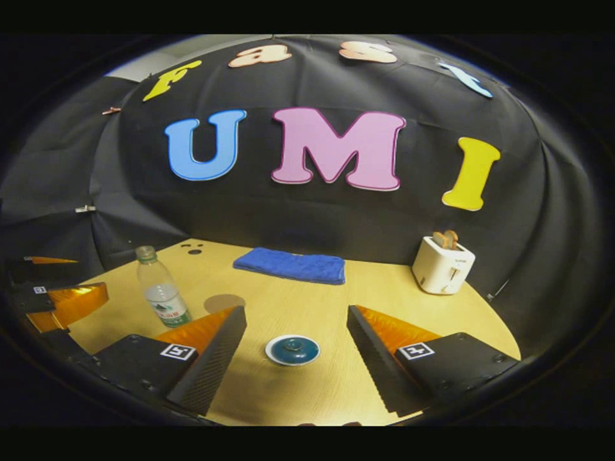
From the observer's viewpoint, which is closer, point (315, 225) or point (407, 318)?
point (407, 318)

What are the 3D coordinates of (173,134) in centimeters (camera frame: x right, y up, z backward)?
(-47.1, 41.8, -58.0)

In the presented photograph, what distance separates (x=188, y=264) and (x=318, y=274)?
42.4 cm

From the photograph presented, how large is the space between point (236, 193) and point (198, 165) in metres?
0.182

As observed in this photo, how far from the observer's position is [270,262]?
652 mm

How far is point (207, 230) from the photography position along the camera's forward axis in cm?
75.1

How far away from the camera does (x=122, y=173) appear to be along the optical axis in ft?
1.952

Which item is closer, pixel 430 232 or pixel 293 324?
pixel 293 324

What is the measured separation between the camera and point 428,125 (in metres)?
0.460

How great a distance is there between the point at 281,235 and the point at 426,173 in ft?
1.666

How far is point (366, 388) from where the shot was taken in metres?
0.225

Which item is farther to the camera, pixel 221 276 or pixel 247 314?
pixel 221 276

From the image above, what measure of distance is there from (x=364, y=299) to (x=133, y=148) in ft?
3.479

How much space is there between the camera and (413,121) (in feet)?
1.532

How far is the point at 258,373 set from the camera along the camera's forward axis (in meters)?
0.248

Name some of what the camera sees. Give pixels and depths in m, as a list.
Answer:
- bottle (162, 287): 0.260 m
- teacup (292, 350): 0.300 m

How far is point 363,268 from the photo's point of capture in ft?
2.261

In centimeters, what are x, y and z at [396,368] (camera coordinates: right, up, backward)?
(3.9, -6.3, -6.4)
